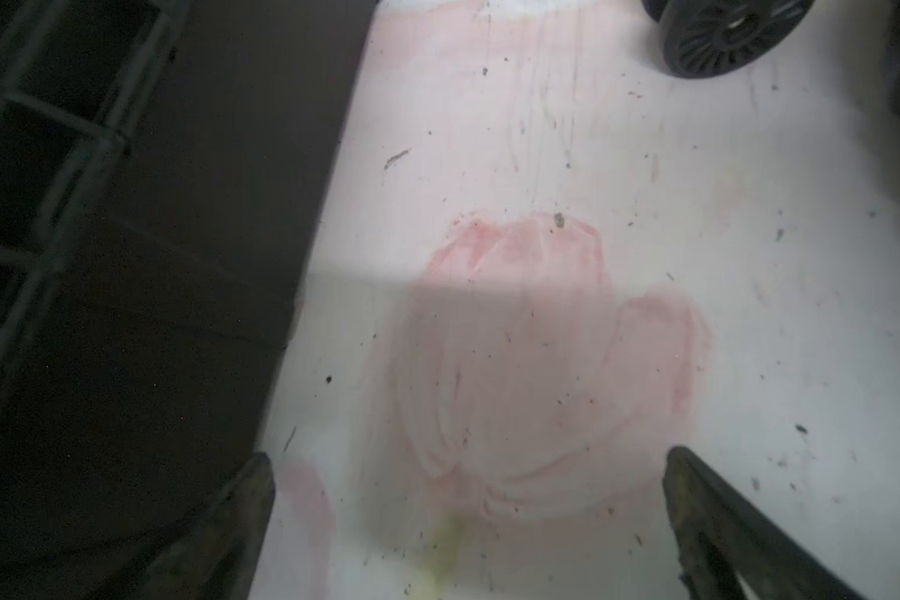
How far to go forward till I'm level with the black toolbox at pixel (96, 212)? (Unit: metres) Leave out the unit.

0.018

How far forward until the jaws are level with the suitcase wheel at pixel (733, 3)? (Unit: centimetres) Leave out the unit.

10.4

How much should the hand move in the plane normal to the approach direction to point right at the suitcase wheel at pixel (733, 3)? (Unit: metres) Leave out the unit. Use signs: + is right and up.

(0.095, 0.098)

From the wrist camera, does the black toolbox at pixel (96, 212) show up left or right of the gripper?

left

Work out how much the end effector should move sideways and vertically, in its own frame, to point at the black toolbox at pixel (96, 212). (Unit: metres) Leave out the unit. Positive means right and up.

(-0.082, 0.056)

